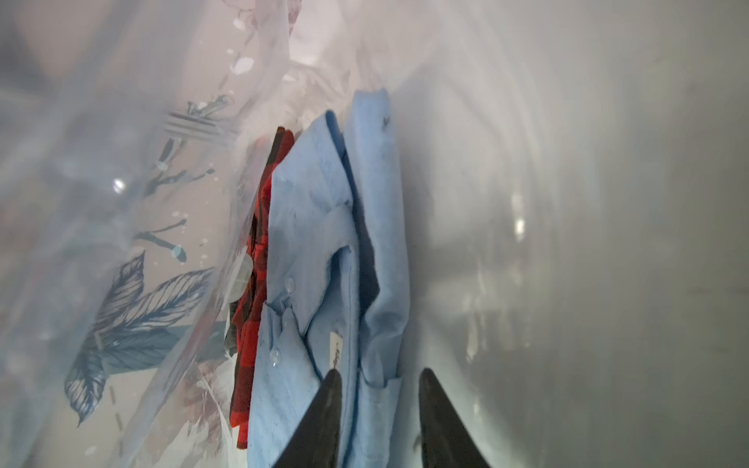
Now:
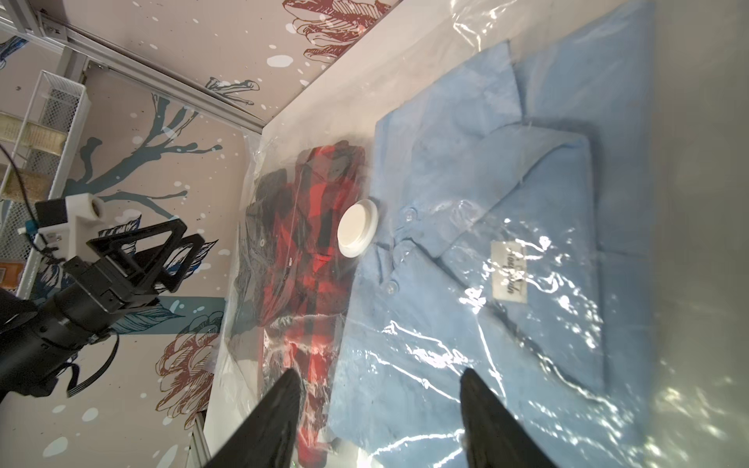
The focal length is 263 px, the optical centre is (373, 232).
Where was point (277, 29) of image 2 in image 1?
[228, 29]
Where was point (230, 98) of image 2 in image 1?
[212, 119]
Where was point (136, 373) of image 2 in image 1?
[161, 406]
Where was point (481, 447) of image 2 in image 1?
on the gripper
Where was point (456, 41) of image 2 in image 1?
out of view
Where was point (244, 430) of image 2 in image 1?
on the gripper
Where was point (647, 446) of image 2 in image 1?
out of view
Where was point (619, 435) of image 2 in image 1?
out of view
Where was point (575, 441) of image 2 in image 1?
out of view
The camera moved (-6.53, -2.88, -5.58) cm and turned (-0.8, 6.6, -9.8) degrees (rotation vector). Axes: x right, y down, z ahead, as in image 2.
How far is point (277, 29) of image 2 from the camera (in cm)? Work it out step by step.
In image 1: (228, 29)
Lens distortion: small, but non-square pixels can throw off triangulation
Estimated depth ~ 45.9 cm
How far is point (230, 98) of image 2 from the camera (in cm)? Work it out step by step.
In image 1: (212, 119)
Lens distortion: small, but non-square pixels can throw off triangulation
Estimated depth ~ 66.5 cm
